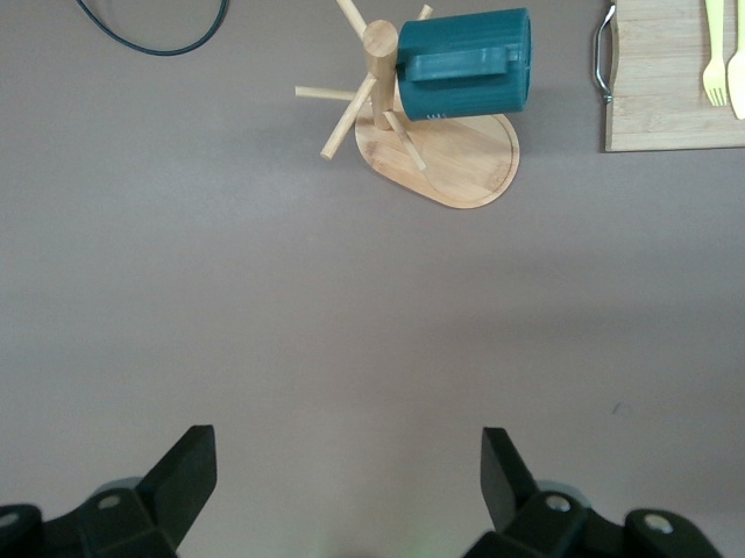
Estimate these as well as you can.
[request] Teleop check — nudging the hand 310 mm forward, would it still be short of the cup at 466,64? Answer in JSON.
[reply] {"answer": false}
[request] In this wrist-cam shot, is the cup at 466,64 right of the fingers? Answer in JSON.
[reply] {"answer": true}
